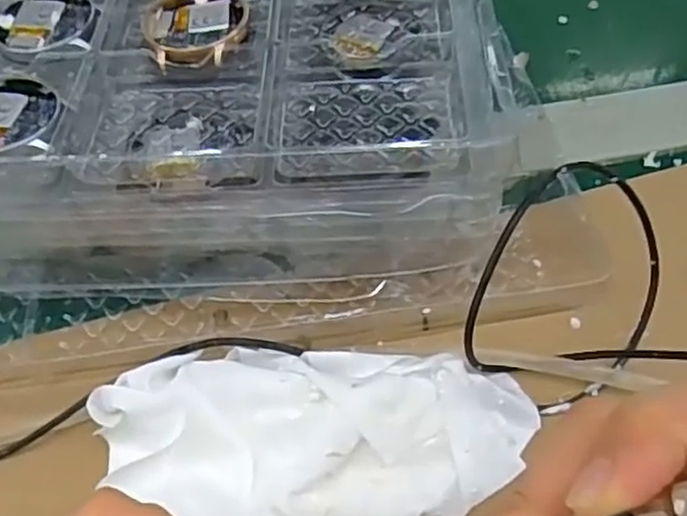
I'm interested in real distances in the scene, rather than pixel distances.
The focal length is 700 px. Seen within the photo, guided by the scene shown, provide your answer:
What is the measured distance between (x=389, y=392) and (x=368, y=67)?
4.97 inches

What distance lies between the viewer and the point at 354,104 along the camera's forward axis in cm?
26.4

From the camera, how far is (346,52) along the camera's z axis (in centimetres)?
28.3

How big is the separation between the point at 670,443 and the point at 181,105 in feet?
0.672

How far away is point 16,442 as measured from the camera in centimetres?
25.0

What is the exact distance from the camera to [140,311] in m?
0.285

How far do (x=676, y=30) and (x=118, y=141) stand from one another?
32.4 cm

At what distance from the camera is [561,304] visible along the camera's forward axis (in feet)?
0.933

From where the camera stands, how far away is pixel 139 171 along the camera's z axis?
24.7cm

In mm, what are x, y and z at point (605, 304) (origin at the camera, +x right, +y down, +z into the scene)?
(101, 18, 279)

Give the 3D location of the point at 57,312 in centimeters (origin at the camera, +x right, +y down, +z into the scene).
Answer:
(-11.8, 2.2, 28.4)

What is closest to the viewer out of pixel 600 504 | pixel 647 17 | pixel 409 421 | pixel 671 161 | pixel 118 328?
pixel 600 504

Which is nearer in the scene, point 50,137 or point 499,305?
point 50,137

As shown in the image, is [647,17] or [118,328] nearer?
[118,328]

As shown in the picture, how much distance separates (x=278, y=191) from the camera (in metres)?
0.239

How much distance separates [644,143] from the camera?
0.337 meters

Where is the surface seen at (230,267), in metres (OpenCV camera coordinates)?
(-0.048, 0.004, 0.296)

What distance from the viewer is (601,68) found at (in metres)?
0.377

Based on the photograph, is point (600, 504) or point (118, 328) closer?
point (600, 504)

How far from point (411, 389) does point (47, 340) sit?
0.480ft

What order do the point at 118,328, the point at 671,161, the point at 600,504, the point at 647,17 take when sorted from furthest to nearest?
the point at 647,17, the point at 671,161, the point at 118,328, the point at 600,504

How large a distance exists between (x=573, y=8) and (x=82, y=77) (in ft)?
0.899

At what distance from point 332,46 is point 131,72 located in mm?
82
